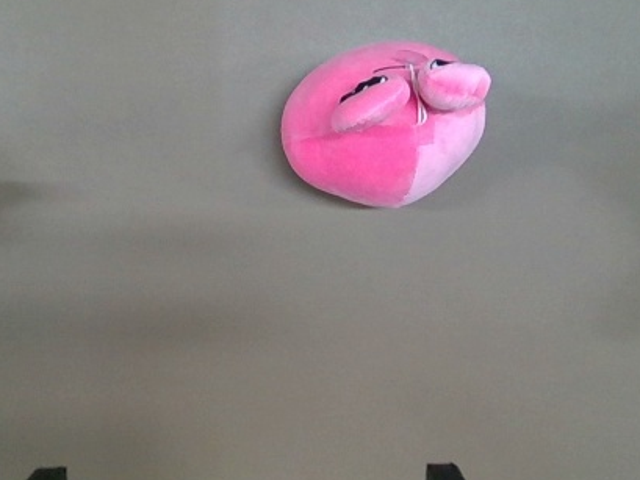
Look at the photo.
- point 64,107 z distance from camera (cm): 62.3
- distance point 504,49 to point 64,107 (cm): 46.0
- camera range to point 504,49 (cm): 63.4
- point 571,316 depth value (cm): 69.2
